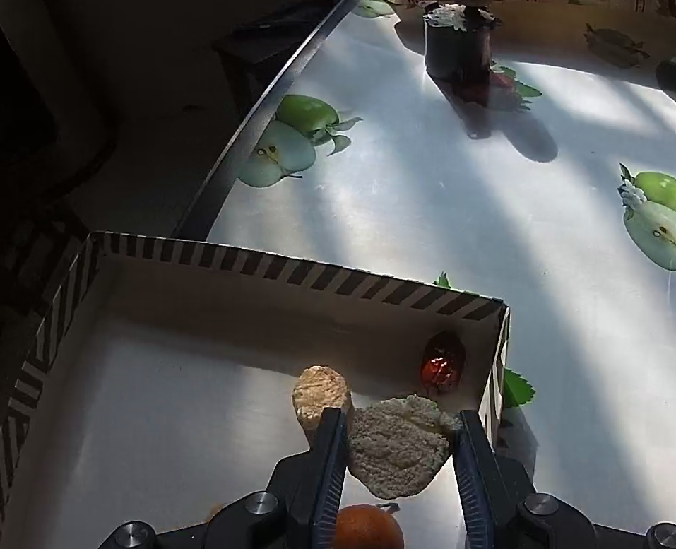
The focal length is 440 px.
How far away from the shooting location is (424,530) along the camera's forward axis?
0.515 feet

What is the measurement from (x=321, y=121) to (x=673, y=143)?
287mm

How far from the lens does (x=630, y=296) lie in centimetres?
20.7

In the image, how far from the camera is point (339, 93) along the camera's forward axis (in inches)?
12.65

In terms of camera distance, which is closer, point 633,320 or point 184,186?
point 633,320

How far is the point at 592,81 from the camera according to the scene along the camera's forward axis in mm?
323

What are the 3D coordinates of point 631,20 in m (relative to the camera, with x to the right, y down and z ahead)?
(0.329, -0.318, 0.366)

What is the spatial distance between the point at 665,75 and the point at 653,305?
290 mm

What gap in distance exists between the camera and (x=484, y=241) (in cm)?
24.0

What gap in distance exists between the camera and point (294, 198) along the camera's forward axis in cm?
26.9

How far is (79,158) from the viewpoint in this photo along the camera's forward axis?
1545 millimetres

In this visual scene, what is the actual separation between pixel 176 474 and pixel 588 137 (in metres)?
0.347

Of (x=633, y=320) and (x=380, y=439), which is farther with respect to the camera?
(x=633, y=320)

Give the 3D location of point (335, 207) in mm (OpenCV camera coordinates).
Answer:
(-2, -41, 265)

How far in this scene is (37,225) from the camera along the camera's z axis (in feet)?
4.302

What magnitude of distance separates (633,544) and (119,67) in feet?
6.544

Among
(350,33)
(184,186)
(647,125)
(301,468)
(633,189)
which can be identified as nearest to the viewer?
(301,468)

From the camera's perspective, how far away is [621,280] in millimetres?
214

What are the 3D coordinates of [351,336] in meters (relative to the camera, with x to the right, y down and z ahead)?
(0.006, 0.030, 0.210)

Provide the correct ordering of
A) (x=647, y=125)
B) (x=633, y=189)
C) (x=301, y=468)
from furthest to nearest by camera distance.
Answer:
(x=647, y=125) → (x=633, y=189) → (x=301, y=468)

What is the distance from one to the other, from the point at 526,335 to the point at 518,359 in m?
0.014

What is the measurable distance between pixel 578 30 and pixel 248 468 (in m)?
0.515

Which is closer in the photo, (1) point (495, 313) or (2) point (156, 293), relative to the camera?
(1) point (495, 313)
